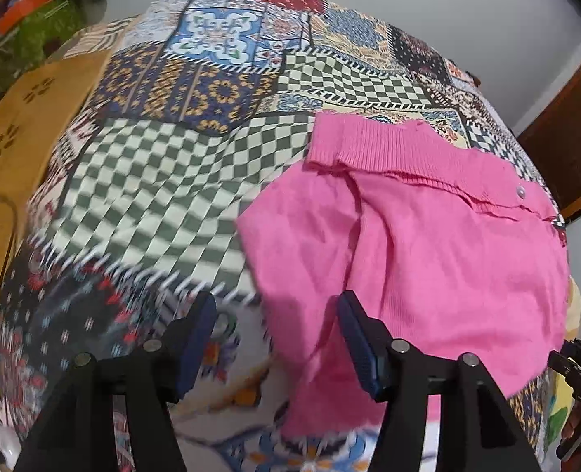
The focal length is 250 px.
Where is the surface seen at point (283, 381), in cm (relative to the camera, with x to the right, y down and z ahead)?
(-0.3, 8.2, 12.6)

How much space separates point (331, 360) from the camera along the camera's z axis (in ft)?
0.378

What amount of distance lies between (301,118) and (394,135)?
9.5 cm

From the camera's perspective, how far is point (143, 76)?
0.232m

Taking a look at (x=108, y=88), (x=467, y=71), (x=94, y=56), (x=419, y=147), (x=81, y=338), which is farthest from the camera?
(x=467, y=71)

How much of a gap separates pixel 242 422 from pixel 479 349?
0.509 feet

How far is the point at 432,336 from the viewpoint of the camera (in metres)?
0.116

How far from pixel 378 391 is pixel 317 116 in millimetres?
183

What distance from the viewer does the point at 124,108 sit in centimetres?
21.6

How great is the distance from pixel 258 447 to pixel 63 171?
0.286m

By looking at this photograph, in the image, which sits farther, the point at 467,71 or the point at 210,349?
the point at 467,71

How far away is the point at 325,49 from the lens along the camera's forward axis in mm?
303

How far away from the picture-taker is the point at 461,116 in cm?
24.4

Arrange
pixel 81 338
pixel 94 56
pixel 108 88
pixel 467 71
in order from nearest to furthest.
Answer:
pixel 81 338, pixel 108 88, pixel 94 56, pixel 467 71

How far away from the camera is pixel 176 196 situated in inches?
8.23

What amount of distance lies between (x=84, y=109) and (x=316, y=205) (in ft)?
1.084

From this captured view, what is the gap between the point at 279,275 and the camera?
0.447ft

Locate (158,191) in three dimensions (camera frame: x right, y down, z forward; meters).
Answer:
(-0.121, -0.041, 0.208)

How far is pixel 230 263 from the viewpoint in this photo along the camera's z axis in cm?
16.0

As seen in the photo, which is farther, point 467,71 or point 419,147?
point 467,71

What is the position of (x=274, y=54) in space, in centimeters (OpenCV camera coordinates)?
(-2.0, -26.1, 29.7)

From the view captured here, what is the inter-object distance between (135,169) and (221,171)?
0.288 feet

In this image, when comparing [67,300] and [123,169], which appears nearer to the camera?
[67,300]
